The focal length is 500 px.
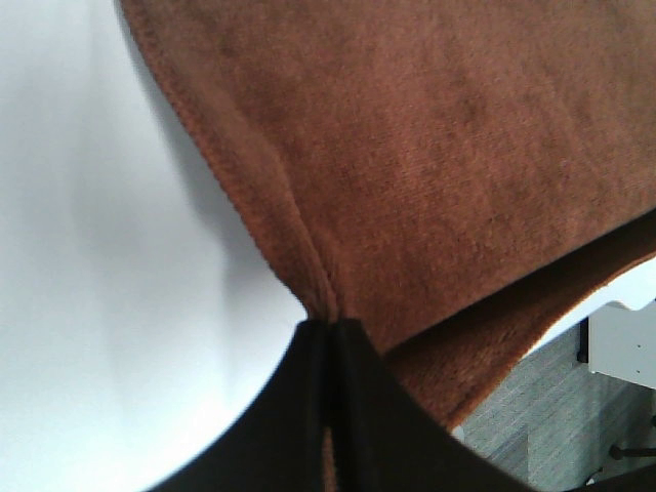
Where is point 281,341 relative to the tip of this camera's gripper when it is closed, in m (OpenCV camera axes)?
(-0.015, 0.009, 0.054)

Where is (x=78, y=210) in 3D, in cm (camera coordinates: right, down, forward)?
(-6.3, -0.3, 12.9)

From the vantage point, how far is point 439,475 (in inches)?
2.44

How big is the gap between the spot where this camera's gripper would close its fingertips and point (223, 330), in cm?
5.1

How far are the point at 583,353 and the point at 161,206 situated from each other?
201.5 centimetres

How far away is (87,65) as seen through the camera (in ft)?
0.414

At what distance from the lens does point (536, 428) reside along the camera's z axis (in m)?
1.713

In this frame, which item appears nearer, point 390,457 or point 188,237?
point 390,457

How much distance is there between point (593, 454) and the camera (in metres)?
2.046

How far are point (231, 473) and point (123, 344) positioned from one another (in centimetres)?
9.0

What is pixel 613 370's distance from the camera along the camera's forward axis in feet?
5.881

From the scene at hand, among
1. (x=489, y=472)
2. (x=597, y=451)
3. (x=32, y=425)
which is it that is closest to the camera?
(x=489, y=472)

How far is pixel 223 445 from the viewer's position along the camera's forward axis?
0.070 metres

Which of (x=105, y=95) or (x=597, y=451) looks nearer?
(x=105, y=95)

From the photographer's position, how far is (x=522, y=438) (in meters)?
1.661

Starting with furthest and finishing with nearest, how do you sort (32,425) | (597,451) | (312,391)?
1. (597,451)
2. (32,425)
3. (312,391)

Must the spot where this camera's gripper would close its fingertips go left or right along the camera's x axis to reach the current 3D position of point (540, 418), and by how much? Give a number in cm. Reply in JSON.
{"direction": "right", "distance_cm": 72.4}

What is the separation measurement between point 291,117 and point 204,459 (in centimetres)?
11.1

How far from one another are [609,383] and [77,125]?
236.0 cm

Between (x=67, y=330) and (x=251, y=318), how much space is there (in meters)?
0.055

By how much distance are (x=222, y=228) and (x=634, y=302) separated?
0.336 m

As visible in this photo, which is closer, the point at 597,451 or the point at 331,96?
the point at 331,96

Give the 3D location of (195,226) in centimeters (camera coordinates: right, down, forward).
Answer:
(-3.9, 0.1, 14.9)

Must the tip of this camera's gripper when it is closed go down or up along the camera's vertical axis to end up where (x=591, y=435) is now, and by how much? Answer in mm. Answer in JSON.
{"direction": "down", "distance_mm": 799}

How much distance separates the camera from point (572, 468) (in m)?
1.938

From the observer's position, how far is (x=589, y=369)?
185.0 cm

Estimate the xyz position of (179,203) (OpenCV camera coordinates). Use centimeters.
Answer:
(-4.2, -0.6, 14.5)
